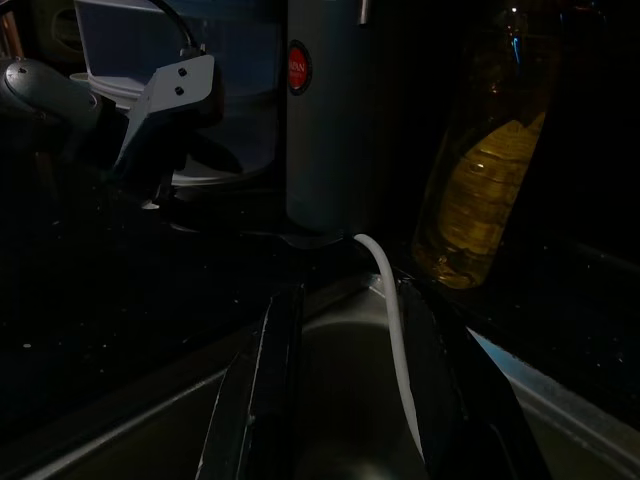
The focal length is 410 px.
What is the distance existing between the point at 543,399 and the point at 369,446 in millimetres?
188

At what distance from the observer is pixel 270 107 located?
517 mm

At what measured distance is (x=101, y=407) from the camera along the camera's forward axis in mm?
245

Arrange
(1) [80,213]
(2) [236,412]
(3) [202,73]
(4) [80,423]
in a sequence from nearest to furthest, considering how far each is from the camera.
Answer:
(2) [236,412], (4) [80,423], (3) [202,73], (1) [80,213]

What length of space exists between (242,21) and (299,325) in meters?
0.437

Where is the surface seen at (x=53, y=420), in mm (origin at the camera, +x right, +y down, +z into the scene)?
(-154, 108, 228)

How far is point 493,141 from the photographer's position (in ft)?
1.083

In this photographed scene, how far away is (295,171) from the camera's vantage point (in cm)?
42.0

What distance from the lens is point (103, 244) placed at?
367mm

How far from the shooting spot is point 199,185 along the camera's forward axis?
0.489 m

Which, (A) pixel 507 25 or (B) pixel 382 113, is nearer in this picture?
(A) pixel 507 25

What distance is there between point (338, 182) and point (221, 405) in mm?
338

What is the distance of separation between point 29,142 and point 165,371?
0.612 feet

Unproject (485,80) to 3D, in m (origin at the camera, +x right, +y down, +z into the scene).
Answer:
(0.127, -0.118, 0.315)

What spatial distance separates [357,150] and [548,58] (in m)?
0.165

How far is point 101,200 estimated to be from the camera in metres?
0.442

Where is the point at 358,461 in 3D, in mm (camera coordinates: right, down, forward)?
(37, 238, 413)

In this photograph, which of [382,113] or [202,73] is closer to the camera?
[202,73]

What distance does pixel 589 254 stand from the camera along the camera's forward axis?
0.348 m

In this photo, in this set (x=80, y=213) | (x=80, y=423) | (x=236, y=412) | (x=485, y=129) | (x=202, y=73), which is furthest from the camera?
(x=80, y=213)

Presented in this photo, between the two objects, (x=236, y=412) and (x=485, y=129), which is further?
(x=485, y=129)

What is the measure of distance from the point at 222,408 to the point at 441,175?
1.130 ft

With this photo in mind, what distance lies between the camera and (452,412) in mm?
69
